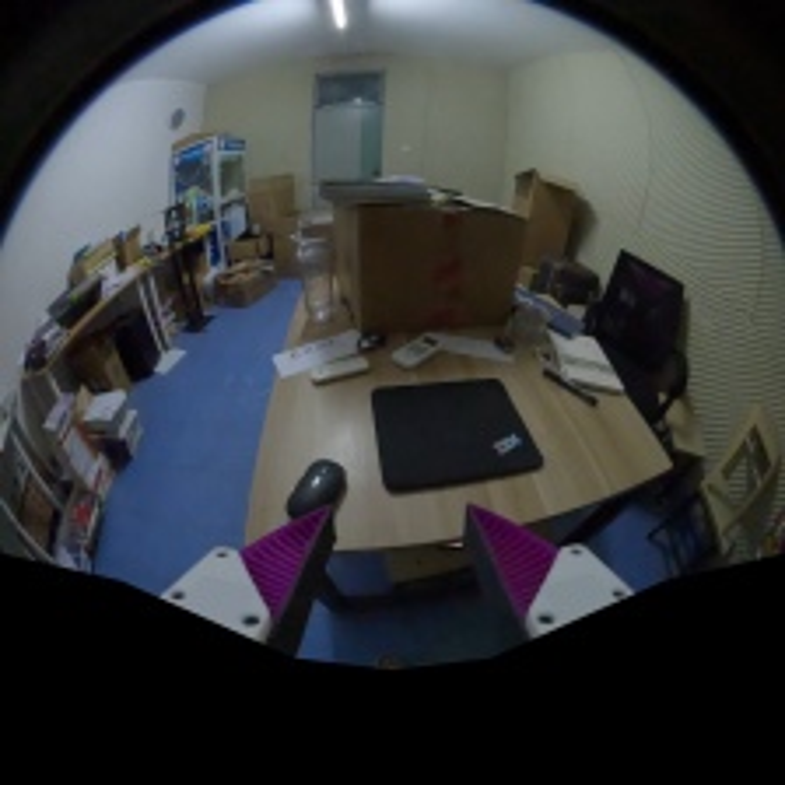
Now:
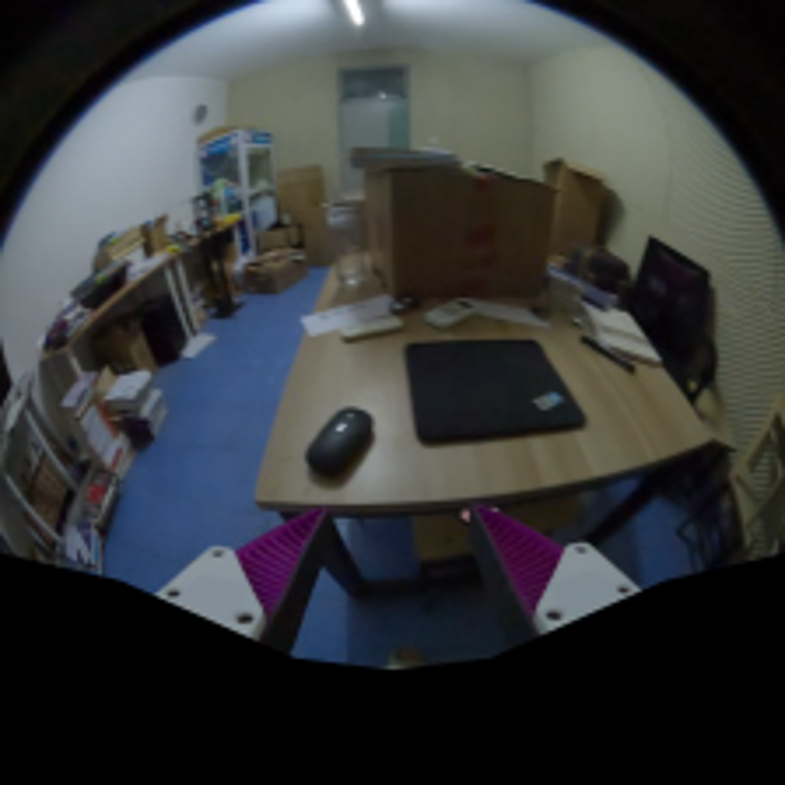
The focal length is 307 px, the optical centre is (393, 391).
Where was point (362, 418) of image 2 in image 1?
[335, 471]
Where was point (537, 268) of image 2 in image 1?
[504, 298]
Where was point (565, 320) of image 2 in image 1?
[529, 352]
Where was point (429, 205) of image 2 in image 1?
[396, 242]
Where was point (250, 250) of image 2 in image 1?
[220, 261]
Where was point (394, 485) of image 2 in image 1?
[365, 532]
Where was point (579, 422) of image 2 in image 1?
[537, 463]
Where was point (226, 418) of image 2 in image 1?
[200, 438]
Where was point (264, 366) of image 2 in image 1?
[235, 383]
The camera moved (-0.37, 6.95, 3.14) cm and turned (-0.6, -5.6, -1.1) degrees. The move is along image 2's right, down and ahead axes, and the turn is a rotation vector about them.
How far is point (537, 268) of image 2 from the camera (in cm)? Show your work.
In image 1: (504, 298)
Lens distortion: too large to triangulate
Estimated depth: about 67.0 cm
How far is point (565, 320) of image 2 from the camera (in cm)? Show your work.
In image 1: (529, 352)
Lens distortion: too large to triangulate
Estimated depth: about 63.2 cm
